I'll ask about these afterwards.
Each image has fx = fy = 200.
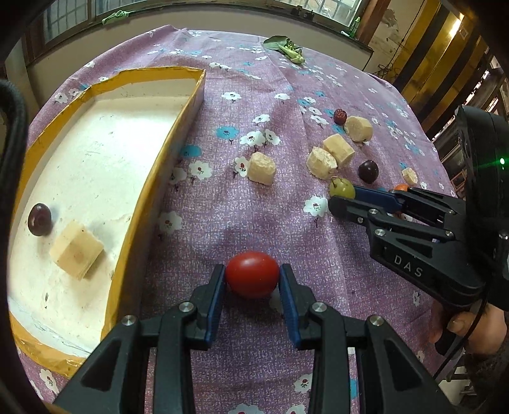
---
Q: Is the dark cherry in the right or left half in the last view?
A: right
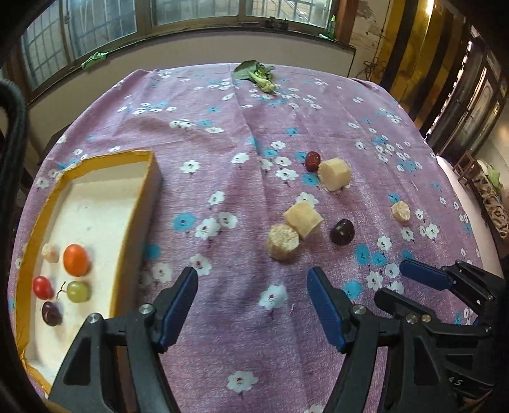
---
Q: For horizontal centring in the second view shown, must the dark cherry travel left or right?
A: left
